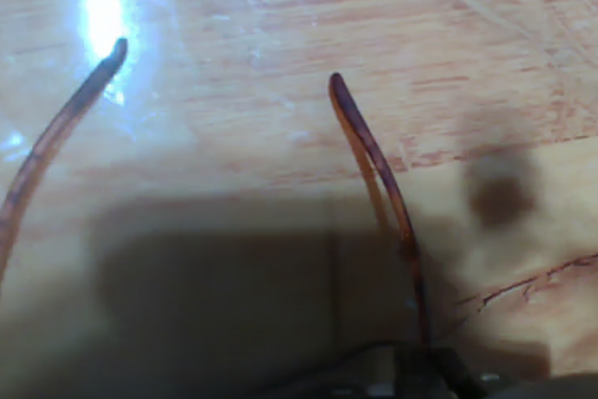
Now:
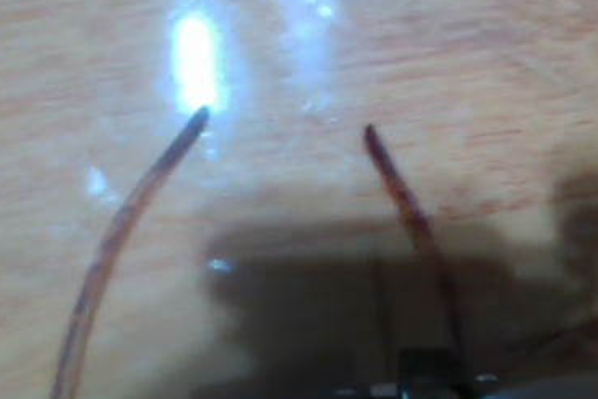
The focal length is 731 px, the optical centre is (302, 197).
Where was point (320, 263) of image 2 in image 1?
[259, 219]
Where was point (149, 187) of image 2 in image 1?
[68, 136]
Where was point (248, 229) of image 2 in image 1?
[181, 182]
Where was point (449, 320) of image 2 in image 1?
[396, 277]
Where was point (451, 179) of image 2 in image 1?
[396, 127]
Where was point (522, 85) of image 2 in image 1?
[468, 28]
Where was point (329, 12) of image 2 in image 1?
out of view
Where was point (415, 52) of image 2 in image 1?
out of view
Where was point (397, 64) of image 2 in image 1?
[340, 3]
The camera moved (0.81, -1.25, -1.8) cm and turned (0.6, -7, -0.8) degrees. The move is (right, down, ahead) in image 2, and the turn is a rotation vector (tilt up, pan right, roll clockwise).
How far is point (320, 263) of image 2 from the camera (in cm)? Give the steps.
In image 1: (259, 219)
Lens distortion: small
With the camera's turn undone = (259, 219) rotated by (-0.6, 7, 0.8) degrees = (348, 227)
Shift in y = 227 - 263 = -36 px
Pixels from centre = 227 - 197 = 30 px
Depth = (focal length × move down - pixels from centre × move ahead) / shift = (731 × (-1.25) - 30 × (-1.8)) / (-36) = (-913.75 - (-54)) / (-36) = -859.75 / (-36) = 23.9 cm
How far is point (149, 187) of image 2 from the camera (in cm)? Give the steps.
In image 1: (68, 136)
Lens distortion: small
With the camera's turn undone = (68, 136) rotated by (-0.6, 7, 0.8) degrees = (164, 143)
Shift in y = 143 - 187 = -44 px
Pixels from centre = 143 - 197 = -54 px
Depth = (focal length × move down - pixels from centre × move ahead) / shift = (731 × (-1.25) - (-54) × (-1.8)) / (-44) = (-913.75 - 97.2) / (-44) = -1010.95 / (-44) = 23.0 cm
